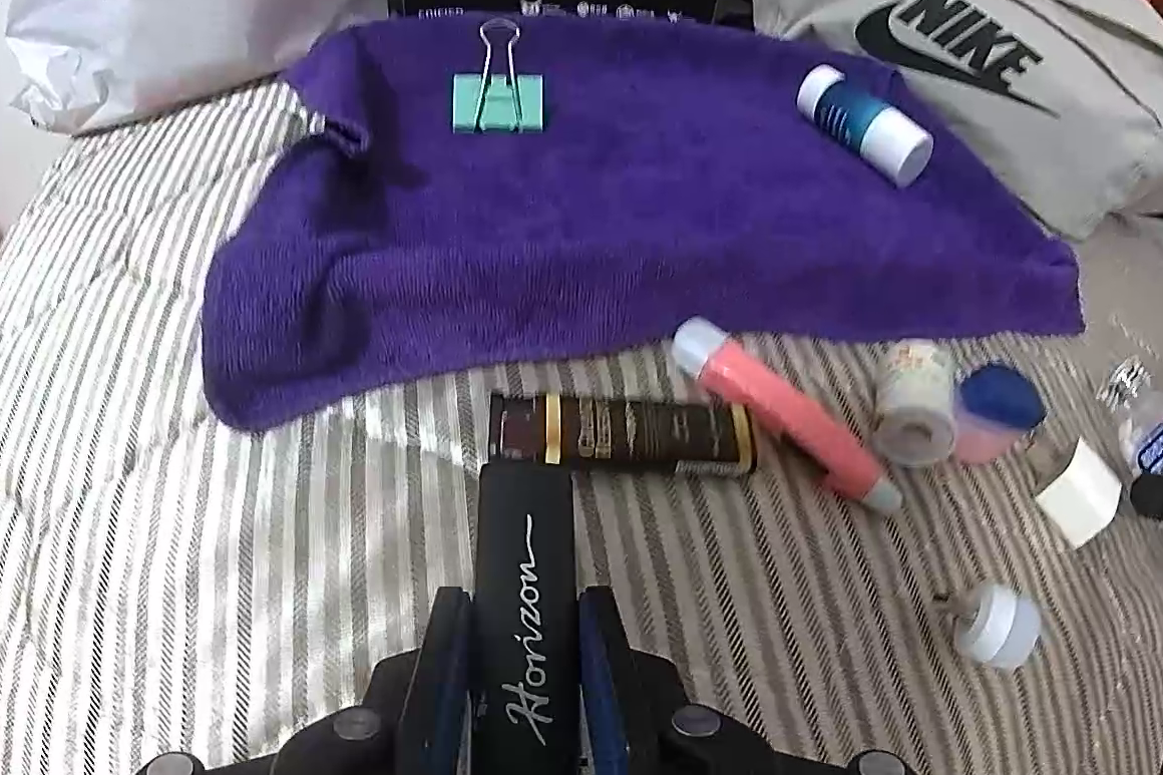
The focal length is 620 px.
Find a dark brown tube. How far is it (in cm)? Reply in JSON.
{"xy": [623, 435], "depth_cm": 16.8}
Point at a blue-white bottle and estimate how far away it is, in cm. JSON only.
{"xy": [863, 124], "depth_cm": 25.3}
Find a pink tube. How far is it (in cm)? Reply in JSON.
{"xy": [783, 410], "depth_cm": 17.4}
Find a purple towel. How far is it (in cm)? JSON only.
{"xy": [633, 215], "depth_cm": 22.6}
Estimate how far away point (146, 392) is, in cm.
18.1
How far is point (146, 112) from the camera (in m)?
0.27
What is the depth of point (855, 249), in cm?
17.8
